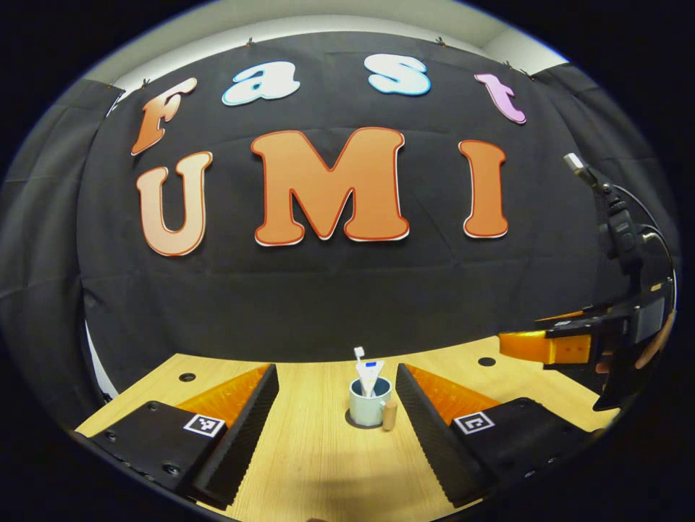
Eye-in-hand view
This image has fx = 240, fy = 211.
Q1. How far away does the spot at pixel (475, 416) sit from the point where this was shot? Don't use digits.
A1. seven centimetres

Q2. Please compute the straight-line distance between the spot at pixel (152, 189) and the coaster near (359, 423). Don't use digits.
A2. ninety-two centimetres

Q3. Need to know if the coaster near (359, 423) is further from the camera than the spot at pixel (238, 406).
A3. yes

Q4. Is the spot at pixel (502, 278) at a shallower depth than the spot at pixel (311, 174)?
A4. no

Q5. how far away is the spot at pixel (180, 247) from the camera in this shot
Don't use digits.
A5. fifty-five centimetres

